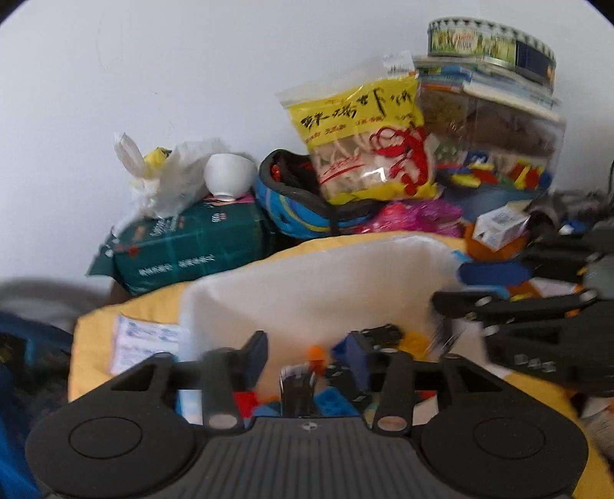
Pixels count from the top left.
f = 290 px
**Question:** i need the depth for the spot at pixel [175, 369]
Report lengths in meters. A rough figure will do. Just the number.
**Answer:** 0.08

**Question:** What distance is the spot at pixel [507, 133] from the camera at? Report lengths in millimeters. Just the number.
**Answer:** 368

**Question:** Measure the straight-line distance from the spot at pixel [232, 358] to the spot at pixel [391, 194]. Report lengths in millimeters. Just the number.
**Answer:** 405

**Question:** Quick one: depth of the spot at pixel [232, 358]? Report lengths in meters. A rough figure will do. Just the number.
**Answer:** 0.10

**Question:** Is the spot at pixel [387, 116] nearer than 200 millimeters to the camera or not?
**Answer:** no

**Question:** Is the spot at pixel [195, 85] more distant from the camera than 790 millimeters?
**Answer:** no

